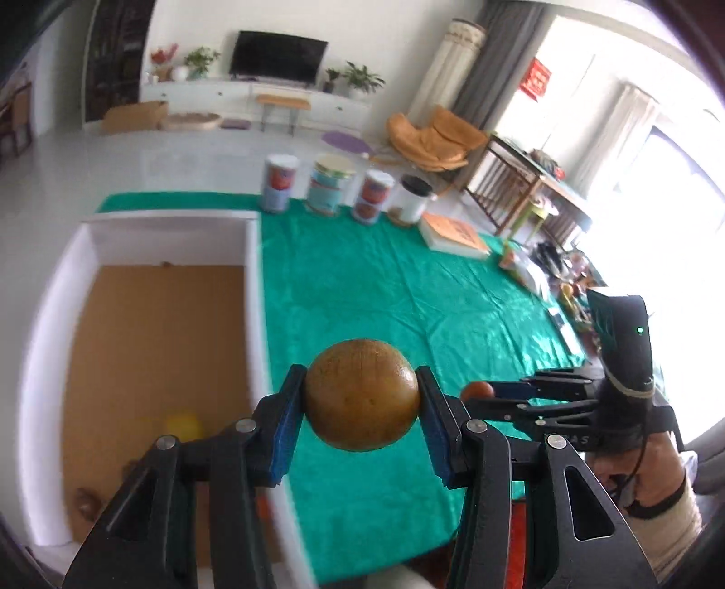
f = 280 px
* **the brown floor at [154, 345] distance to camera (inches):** 11.9
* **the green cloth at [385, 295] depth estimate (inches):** 20.4
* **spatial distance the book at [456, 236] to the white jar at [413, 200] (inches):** 6.2
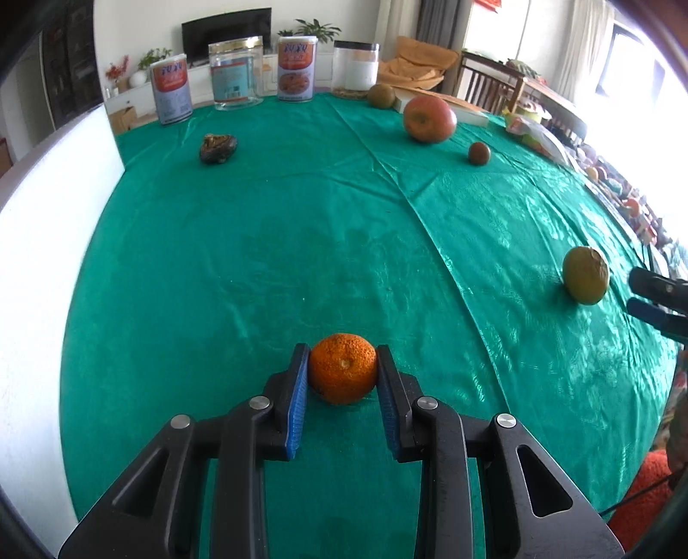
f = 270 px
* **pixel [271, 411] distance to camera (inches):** 2.9
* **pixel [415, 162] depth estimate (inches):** 10.1
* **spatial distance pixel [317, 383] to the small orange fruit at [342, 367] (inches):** 0.5
